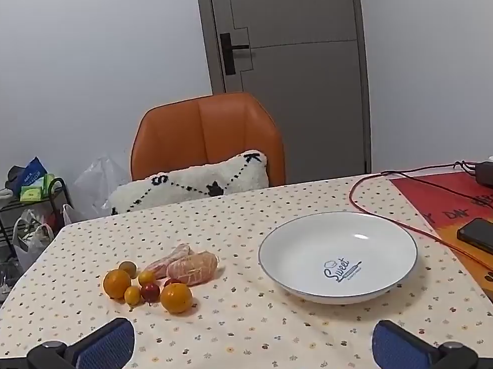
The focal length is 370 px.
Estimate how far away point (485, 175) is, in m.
0.65
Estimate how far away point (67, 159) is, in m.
2.06
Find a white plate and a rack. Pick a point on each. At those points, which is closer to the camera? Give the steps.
White plate: at (328, 258), depth ≈ 51.2 cm
Rack: at (1, 238), depth ≈ 210.8 cm
Depths: 51.2 < 210.8
Closer to the camera: white plate
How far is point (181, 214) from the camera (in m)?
0.73
